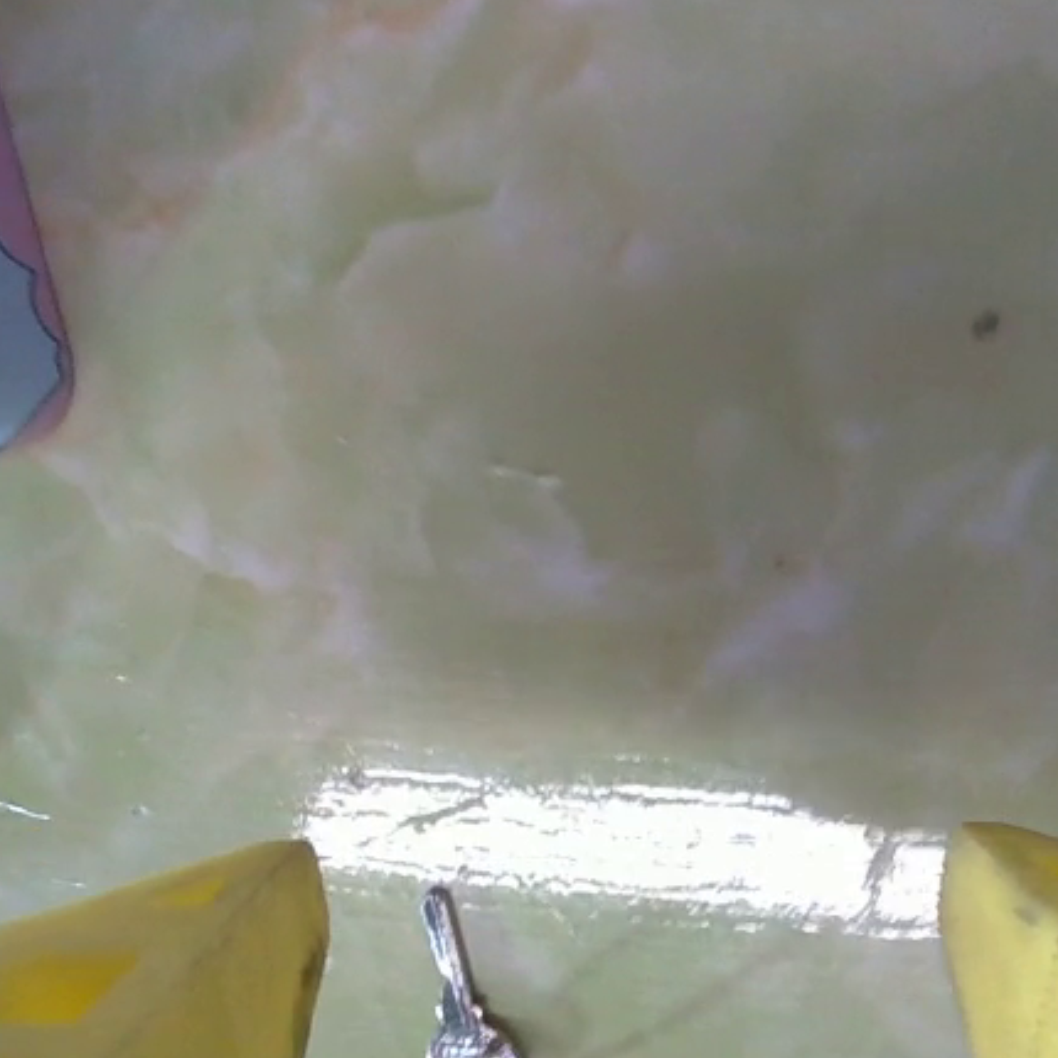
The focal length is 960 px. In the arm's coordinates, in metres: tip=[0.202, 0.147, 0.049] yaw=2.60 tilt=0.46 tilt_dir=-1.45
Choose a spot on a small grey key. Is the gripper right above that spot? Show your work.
Small grey key: pixel (473, 1056)
Where the gripper would land: (715, 746)
Error right in the picture ≈ -0.038 m
Error up in the picture ≈ -0.052 m
Picture right, in the arm's axes = (cos(yaw), sin(yaw)) = (cos(2.60), sin(2.60)) = (-0.857, 0.516)
Picture up, in the arm's axes = (-sin(yaw), cos(yaw)) = (-0.516, -0.857)
Move = error right · picture right + error up · picture up = -0.038 · (-0.857, 0.516) + (-0.052) · (-0.516, -0.857) = (0.059, 0.025) m
Goal = tip + move = (0.202, 0.147) + (0.059, 0.025) = (0.261, 0.172) m
Length of the move = √(0.059² + 0.025²) = 0.064 m
Lined up (within 0.02 m)? 0.064 ≥ 0.02, so no
